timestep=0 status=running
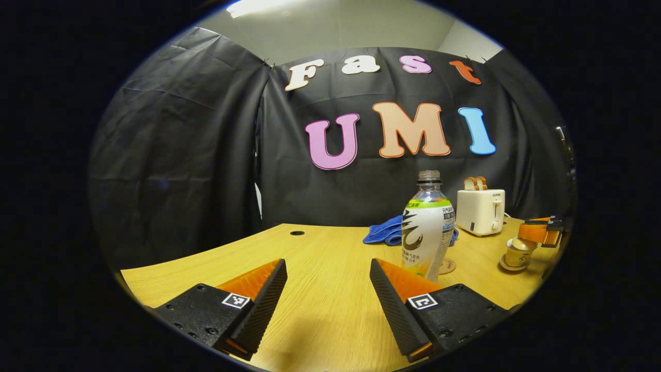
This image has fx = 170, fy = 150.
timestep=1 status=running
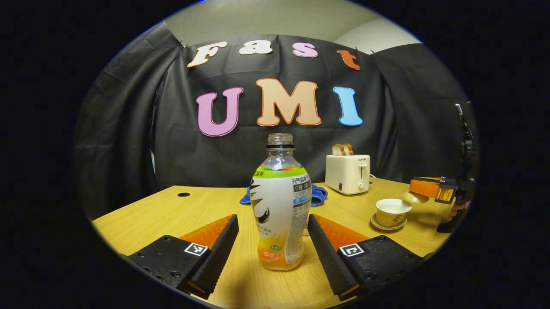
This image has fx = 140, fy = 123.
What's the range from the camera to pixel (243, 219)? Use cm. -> 31.7 cm
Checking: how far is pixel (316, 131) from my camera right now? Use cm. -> 74.3 cm
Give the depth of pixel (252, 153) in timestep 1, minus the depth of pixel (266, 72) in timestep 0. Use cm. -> -16.6 cm
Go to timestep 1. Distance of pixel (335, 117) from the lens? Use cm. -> 74.7 cm
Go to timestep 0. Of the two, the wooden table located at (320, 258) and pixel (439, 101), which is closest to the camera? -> the wooden table located at (320, 258)
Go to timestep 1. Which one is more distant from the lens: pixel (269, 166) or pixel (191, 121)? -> pixel (191, 121)
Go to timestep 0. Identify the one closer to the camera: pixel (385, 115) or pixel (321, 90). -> pixel (385, 115)
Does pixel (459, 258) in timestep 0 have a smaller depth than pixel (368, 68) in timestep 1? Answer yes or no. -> yes
